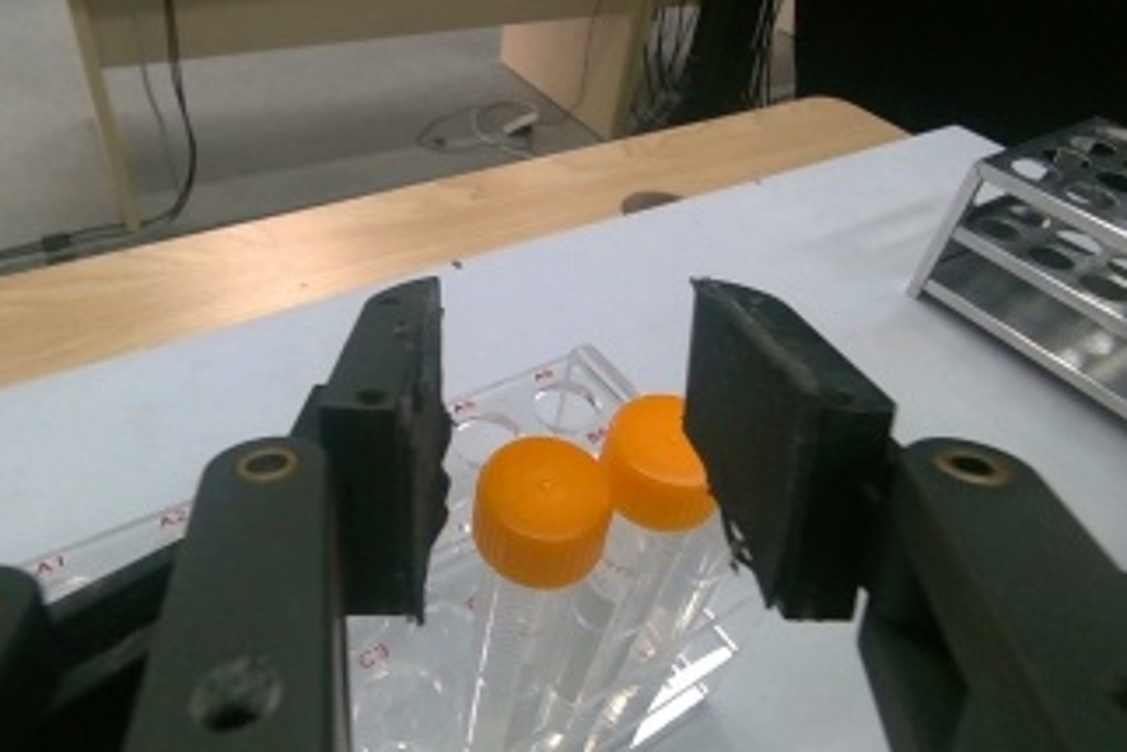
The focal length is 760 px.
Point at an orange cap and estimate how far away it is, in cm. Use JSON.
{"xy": [544, 508], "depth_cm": 11.0}
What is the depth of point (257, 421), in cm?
27.6
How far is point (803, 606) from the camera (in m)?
0.078
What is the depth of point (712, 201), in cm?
42.1
